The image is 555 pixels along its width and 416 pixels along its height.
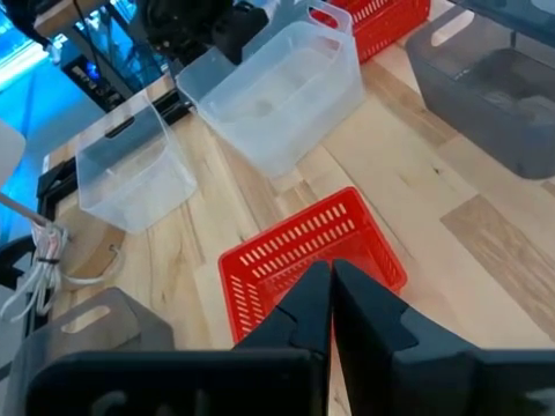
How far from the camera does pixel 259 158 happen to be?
18.20 inches

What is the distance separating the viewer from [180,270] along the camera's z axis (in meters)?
0.470

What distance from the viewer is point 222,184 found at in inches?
20.70

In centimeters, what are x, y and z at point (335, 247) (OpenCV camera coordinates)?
(6.1, 4.2, 38.7)

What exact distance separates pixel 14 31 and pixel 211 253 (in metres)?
4.452

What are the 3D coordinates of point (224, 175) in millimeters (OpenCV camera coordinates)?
(-74, -46, 536)

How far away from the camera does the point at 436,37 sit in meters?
0.413

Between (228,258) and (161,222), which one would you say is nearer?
(228,258)

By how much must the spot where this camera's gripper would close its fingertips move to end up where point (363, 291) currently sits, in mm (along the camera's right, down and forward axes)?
(4, -2, -27)

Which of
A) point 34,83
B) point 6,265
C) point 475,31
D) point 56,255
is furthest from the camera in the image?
point 34,83

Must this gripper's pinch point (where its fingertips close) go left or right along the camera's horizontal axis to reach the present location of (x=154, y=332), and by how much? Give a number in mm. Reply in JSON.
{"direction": "left", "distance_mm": 140}

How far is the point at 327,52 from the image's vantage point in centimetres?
50.3

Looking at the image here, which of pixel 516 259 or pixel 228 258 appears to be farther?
pixel 228 258

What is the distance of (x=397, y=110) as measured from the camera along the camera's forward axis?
46.2 cm

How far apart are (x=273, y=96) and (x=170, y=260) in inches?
10.46

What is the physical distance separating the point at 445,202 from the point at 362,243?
92 millimetres

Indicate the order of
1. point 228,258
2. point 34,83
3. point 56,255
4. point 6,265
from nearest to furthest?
point 228,258
point 56,255
point 6,265
point 34,83

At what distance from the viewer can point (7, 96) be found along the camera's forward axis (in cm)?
414.6

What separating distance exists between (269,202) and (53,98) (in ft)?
12.474

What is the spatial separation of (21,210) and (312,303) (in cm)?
53.6

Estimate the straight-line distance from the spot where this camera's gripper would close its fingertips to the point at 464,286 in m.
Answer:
0.259

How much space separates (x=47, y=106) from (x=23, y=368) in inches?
146.85

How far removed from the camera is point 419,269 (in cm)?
34.1

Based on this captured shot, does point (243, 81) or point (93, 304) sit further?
point (243, 81)

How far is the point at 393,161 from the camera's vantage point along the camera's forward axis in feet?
1.383

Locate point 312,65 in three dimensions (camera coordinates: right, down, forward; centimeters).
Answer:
(5.0, -19.8, 52.0)

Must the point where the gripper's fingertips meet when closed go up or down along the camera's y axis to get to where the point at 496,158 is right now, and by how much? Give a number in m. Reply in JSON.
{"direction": "up", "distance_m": 0.070}
